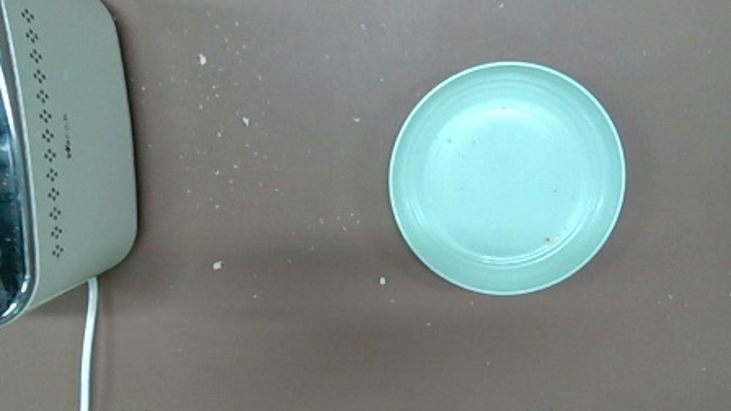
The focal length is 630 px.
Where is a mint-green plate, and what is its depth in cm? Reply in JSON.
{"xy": [508, 163], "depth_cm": 54.7}
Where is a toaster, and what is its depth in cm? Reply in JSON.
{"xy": [22, 41], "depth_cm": 40.1}
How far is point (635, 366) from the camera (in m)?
0.57
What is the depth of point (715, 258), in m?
0.56
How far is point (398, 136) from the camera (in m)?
0.53
